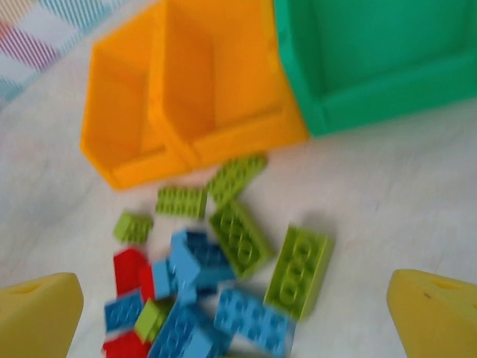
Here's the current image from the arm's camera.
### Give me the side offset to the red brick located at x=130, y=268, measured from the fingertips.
0.108 m to the left.

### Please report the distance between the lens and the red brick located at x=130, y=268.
Approx. 0.330 m.

